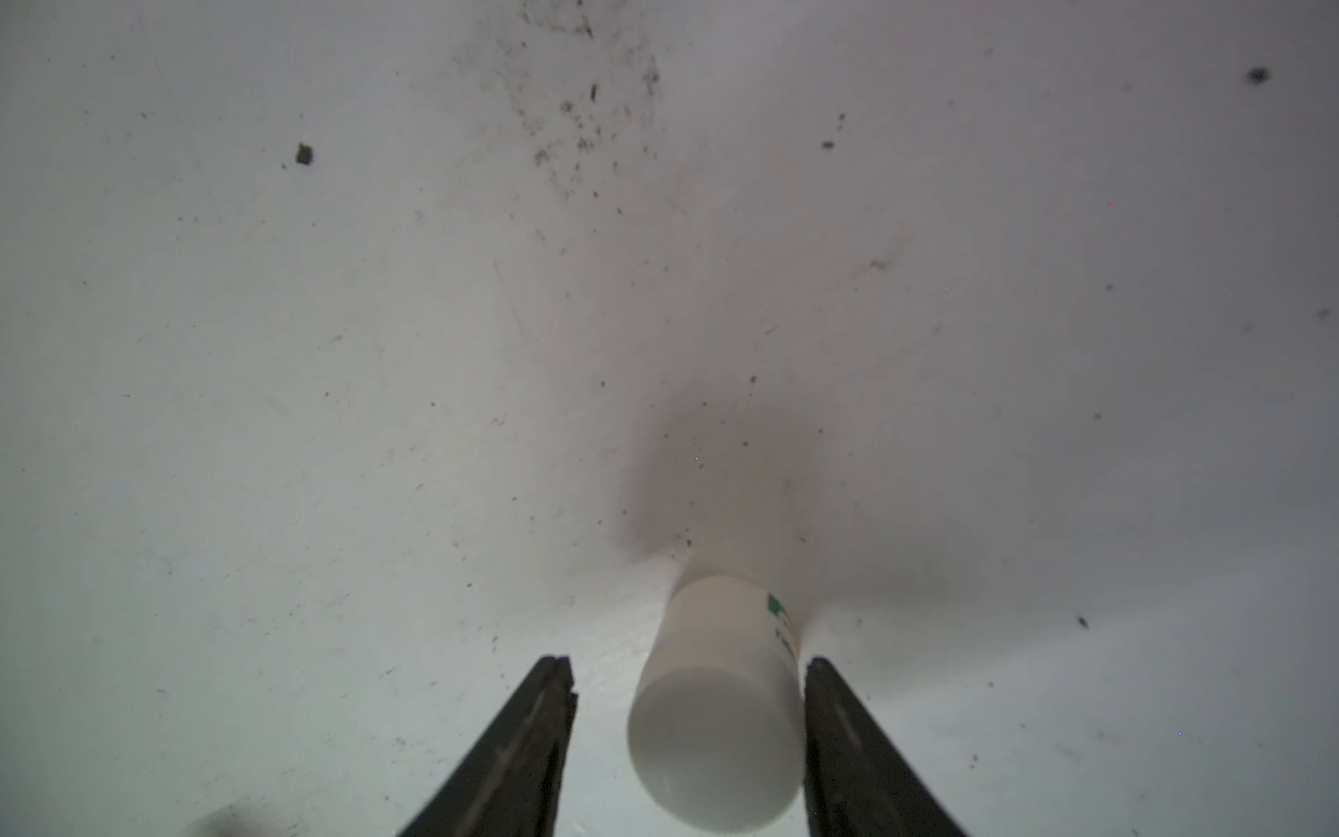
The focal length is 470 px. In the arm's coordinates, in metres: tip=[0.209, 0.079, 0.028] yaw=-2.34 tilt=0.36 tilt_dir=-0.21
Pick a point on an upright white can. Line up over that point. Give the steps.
Upright white can: pixel (716, 723)
Where the gripper would land: (676, 683)
Error right in the picture: about 0.010 m
Error up in the picture: about 0.003 m
Picture right, in the arm's axes = (cos(yaw), sin(yaw)) = (cos(-2.34), sin(-2.34)) = (-0.696, -0.718)
Picture up, in the arm's axes = (-sin(yaw), cos(yaw)) = (0.718, -0.696)
Move = error right * picture right + error up * picture up = 0.010 * (-0.696, -0.718) + 0.003 * (0.718, -0.696) = (-0.005, -0.009) m
Target = tip + move = (0.209, 0.079) + (-0.005, -0.009) = (0.204, 0.070) m
Length of the move = sqrt((-0.005)^2 + (-0.009)^2) = 0.010 m
Lined up to begin with (within 0.02 m)? 0.010 < 0.02, so yes
